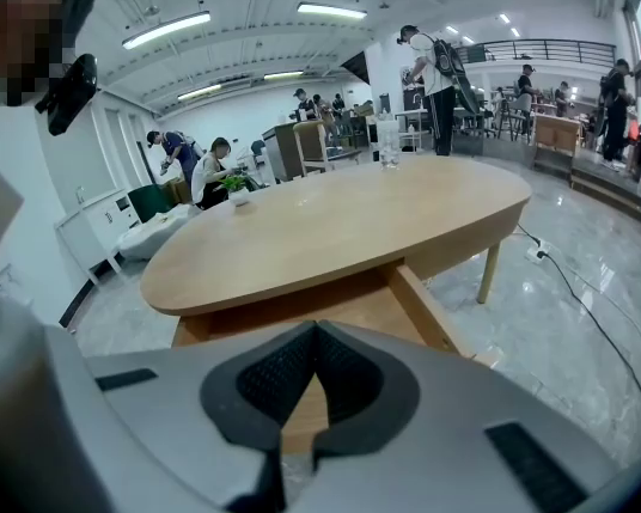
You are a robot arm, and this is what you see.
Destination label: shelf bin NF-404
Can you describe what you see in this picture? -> A gripper faces a light wooden table with rounded ends and an open drawer, in a bright white room where several people are standing or sitting in the background.
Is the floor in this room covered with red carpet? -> No, it isn't.
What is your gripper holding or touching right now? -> The gripper doesn't appear to be holding anything.
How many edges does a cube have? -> 12 edges
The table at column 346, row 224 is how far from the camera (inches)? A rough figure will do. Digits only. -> 12
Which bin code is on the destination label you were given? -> NF-404
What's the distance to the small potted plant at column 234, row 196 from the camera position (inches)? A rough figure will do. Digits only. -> 18
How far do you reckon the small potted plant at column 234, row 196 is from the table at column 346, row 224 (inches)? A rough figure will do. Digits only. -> 14
